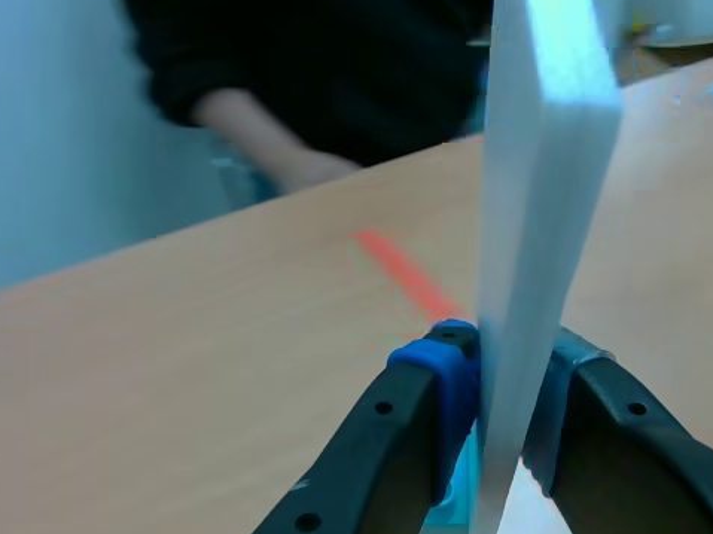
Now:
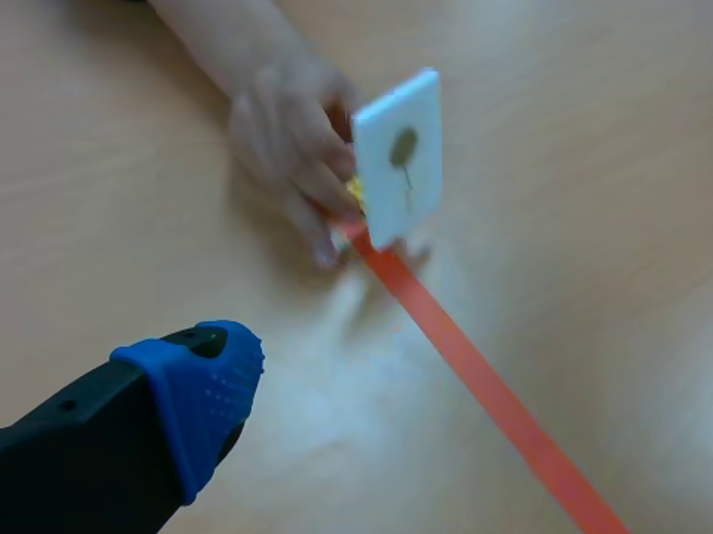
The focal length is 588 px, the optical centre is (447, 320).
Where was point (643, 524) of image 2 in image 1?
out of view
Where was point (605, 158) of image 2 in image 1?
out of view
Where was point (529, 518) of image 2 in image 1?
out of view
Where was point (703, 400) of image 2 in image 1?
out of view
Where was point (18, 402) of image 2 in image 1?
out of view
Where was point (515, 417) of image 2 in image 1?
out of view
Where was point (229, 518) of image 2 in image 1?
out of view
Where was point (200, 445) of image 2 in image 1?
on the gripper
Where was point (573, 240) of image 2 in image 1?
out of view
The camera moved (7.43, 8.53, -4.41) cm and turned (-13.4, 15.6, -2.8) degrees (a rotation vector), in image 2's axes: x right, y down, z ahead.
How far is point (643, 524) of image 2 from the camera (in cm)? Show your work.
In image 1: out of view, so can't triangulate
Depth: about 28.9 cm
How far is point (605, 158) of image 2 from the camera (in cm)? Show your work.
In image 1: out of view, so can't triangulate
Depth: about 43.0 cm
